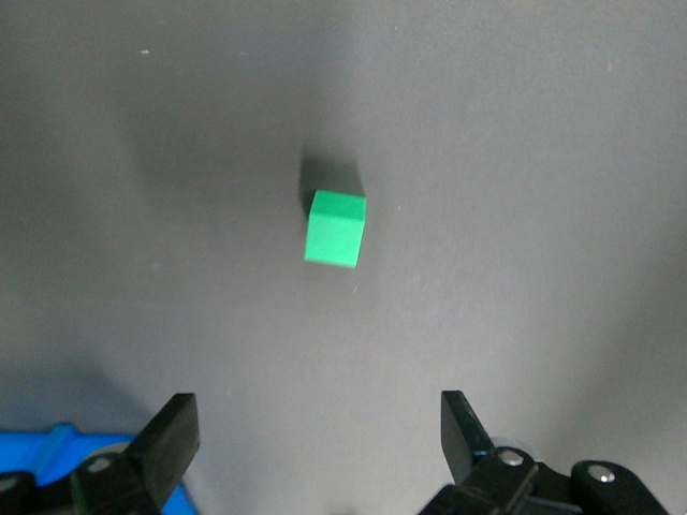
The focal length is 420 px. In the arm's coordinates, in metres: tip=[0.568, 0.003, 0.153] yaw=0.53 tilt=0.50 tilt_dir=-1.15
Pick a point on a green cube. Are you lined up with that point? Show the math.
Green cube: pixel (335, 227)
Where the gripper would land: (341, 253)
Gap right in the image ≈ -0.003 m
Gap up in the image ≈ 0.018 m
Image right, in the arm's axes = (cos(yaw), sin(yaw)) = (cos(0.53), sin(0.53)) = (0.863, 0.506)
Image up, in the arm's axes = (-sin(yaw), cos(yaw)) = (-0.506, 0.863)
Move = gap right × image right + gap up × image up = -0.003 × (0.863, 0.506) + 0.018 × (-0.506, 0.863) = (-0.012, 0.014) m
New position = tip + move = (0.568, 0.003) + (-0.012, 0.014) = (0.556, 0.017) m
Distance to move = √((-0.012)² + 0.014²) = 0.018 m
Lined up (within 0.02 m)? 0.018 < 0.02, so yes
